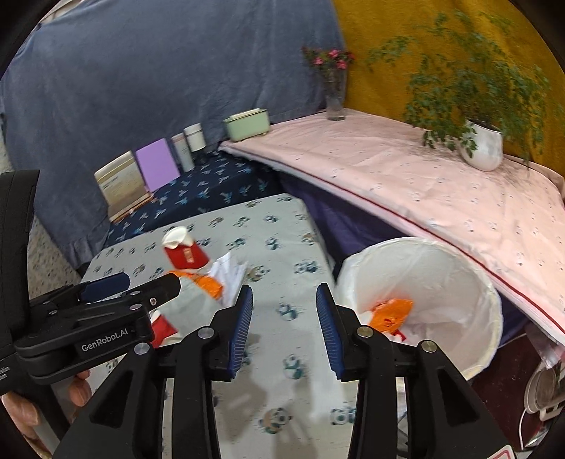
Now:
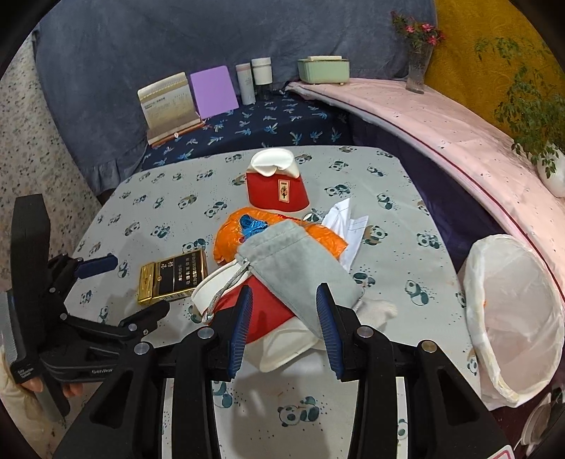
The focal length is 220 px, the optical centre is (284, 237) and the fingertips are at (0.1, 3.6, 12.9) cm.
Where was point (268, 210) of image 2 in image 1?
[183, 270]
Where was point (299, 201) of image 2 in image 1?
[201, 260]
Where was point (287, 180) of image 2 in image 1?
[188, 248]
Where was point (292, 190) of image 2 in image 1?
[193, 253]
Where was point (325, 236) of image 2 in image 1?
[207, 283]
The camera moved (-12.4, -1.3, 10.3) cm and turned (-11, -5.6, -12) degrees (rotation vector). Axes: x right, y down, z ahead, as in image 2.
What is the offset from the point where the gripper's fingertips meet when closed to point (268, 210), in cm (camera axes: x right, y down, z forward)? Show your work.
In image 1: (183, 270)
Lens distortion: too large to triangulate
Depth by eye ≈ 27.5 cm
Right of the camera = (x − centre x) × depth / focal length = (268 − 284) × 27.5 / 220 = -2.0 cm
Down from the camera = (y − centre y) × depth / focal length = (210 − 237) × 27.5 / 220 = -3.4 cm
From the fingertips = (right, down, depth) − fingertips = (-2.0, -3.4, 27.5) − (0.1, 3.6, 12.9) = (-2.1, -7.0, 14.6) cm
Between the fingers? no
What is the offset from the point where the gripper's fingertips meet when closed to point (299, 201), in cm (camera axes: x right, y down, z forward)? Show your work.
In image 1: (201, 260)
Lens distortion: too large to triangulate
Depth by eye ≈ 26.1 cm
Right of the camera ≈ 1.9 cm
Down from the camera ≈ -4.4 cm
From the fingertips = (right, down, depth) − fingertips = (1.9, -4.4, 26.1) − (0.1, 3.6, 12.9) = (1.8, -8.0, 13.2) cm
Between the fingers? no
